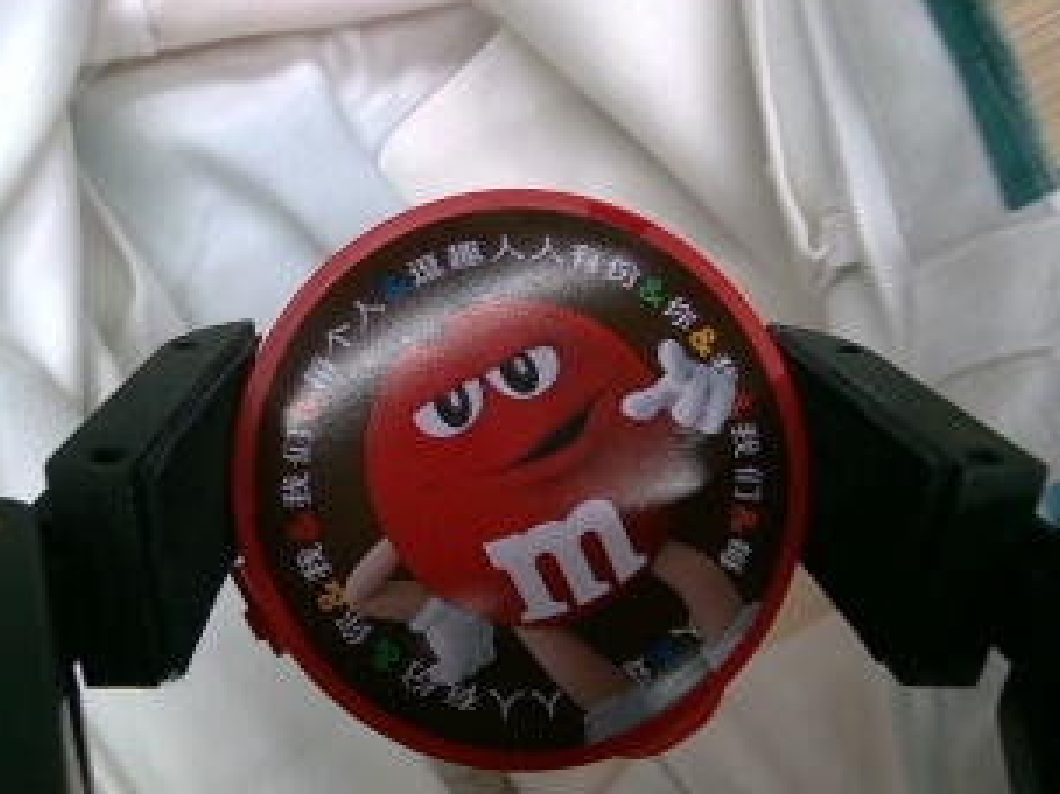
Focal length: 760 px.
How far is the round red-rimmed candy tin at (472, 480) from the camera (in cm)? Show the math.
Real span ~ 6.2 cm
Endpoints: (236, 480), (802, 480)
Span in pixels = 802 - 236 = 566 px
Depth = focal length * real span / span in pixels = 760 * 6.2 / 566 = 8.3 cm
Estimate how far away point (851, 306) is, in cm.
15.9
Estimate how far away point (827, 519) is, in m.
0.086
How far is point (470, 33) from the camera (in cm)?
22.0
